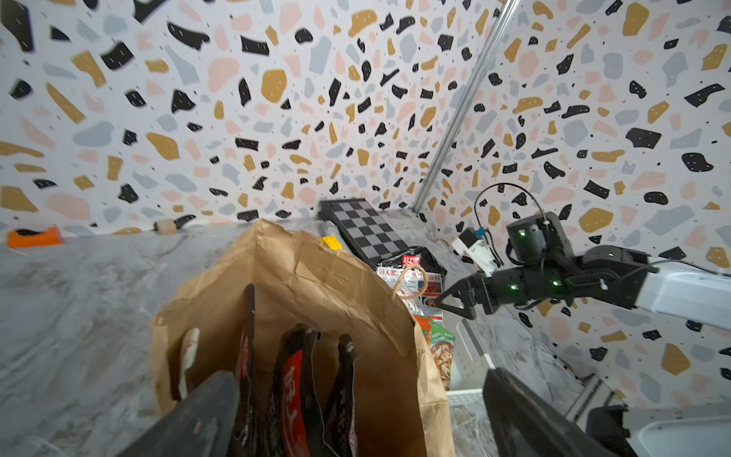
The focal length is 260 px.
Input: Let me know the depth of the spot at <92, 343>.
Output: Roughly 39.1 centimeters.
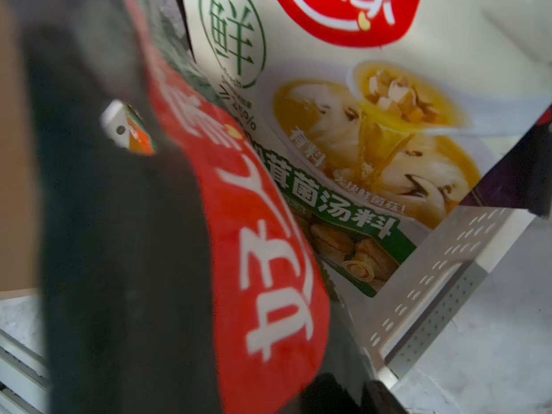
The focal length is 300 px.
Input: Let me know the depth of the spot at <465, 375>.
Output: Roughly 22.8 centimeters.
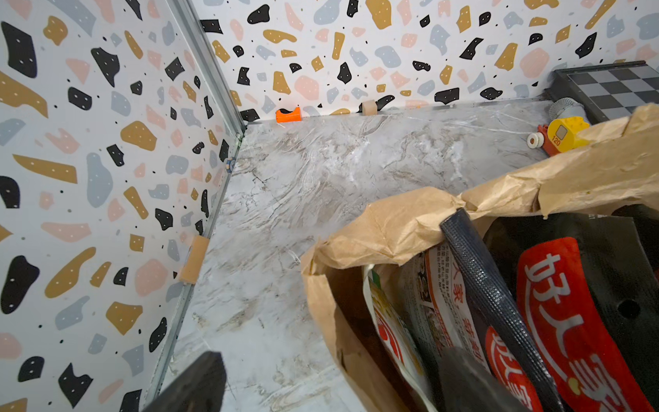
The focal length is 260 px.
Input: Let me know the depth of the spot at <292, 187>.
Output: Roughly 51.5 centimeters.
